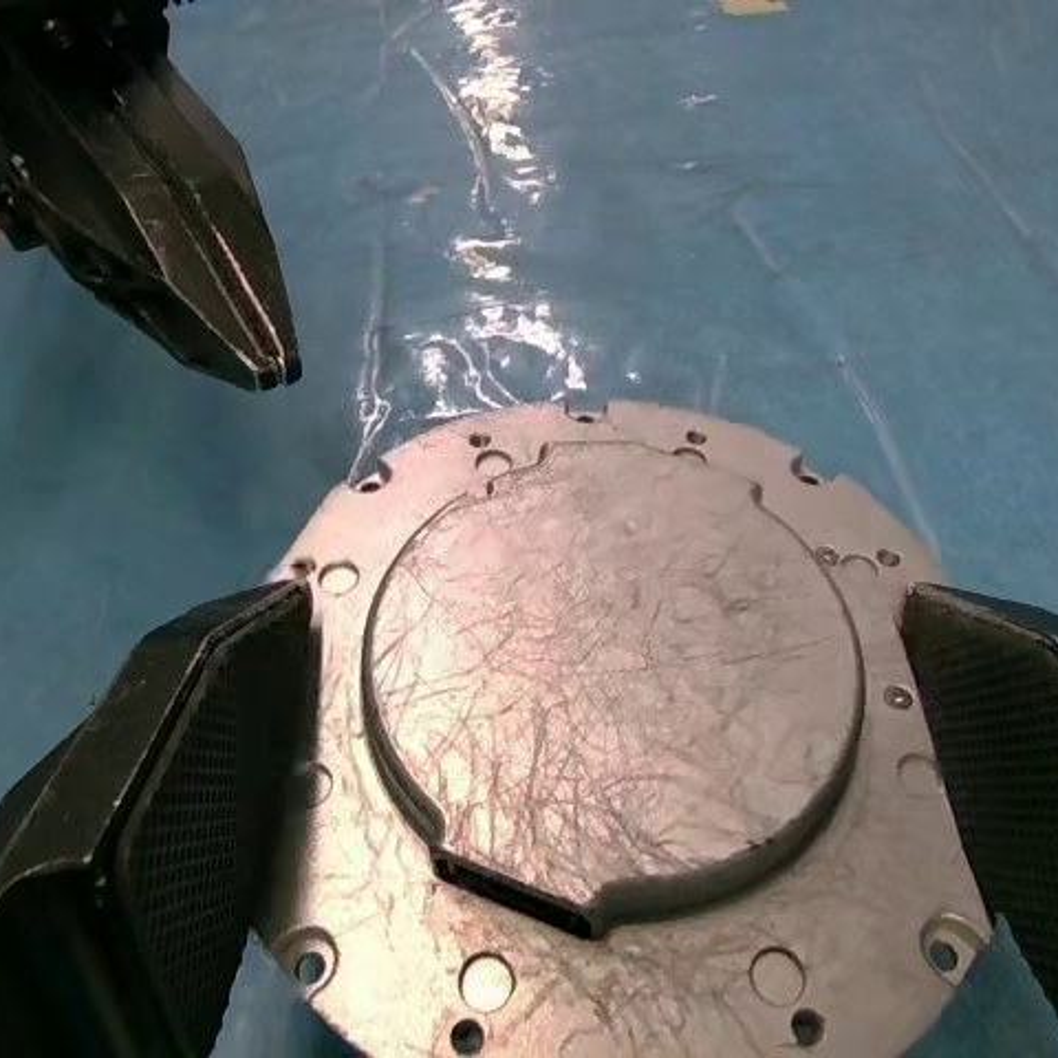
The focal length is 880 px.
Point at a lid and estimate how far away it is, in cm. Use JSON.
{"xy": [613, 726], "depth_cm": 8.5}
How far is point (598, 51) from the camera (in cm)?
31.5
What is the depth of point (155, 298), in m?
0.12
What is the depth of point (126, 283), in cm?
12.5
